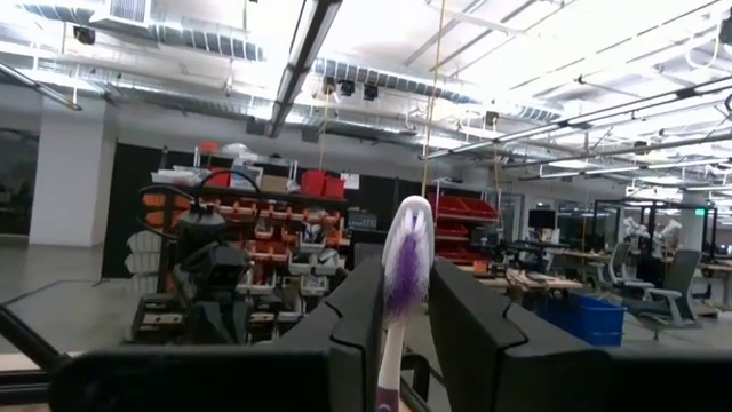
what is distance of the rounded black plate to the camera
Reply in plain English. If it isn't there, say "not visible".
not visible
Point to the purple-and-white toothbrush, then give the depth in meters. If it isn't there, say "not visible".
(407,258), 0.10 m
